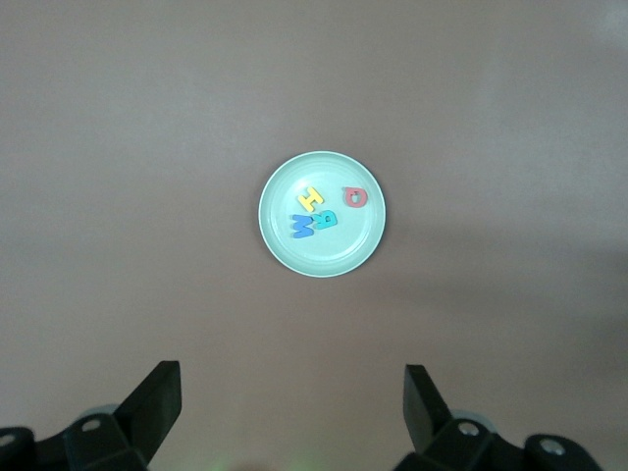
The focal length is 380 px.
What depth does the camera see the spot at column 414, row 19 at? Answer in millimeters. 572
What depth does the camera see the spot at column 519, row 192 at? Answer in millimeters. 612
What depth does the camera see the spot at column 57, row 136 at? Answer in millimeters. 611
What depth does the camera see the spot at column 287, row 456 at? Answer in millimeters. 699
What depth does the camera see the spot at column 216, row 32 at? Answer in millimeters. 581
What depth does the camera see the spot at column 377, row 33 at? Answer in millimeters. 577
